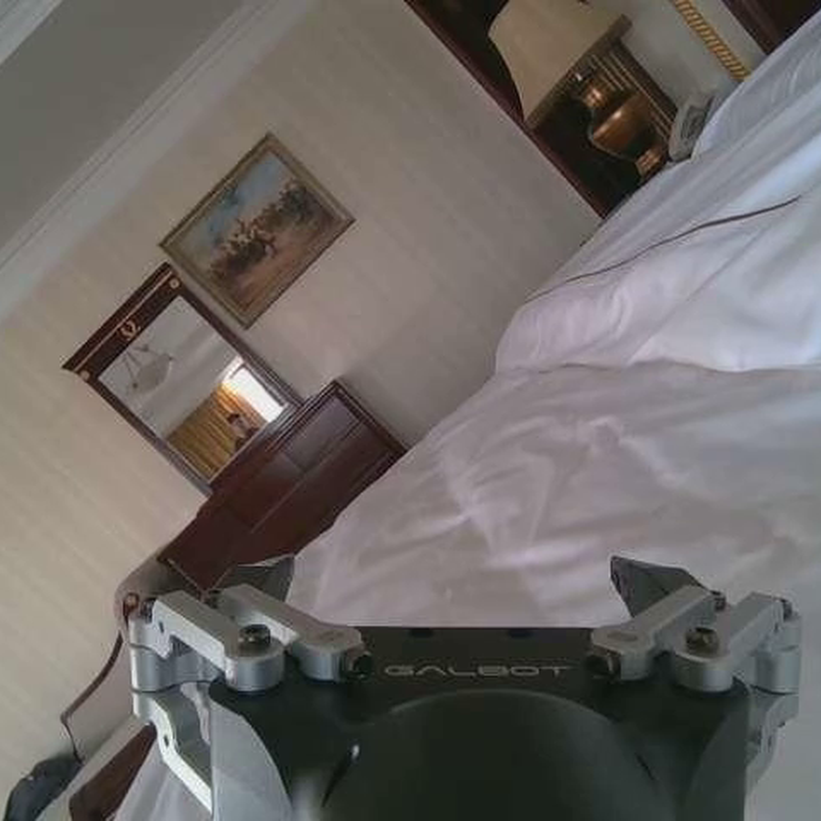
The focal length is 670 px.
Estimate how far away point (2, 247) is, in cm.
323.0
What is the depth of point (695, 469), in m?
0.50
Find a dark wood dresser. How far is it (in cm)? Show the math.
Position in the image: (283, 491)
Edges: (191, 580), (365, 411)
Apparent size = √((365 − 191)² + (580 − 411)²) = 243 px
True size ≈ 112.9 cm
Depth = focal length × true size / apparent size = 670 × 112.9 / 243 = 311.3 cm
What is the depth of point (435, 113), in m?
3.42
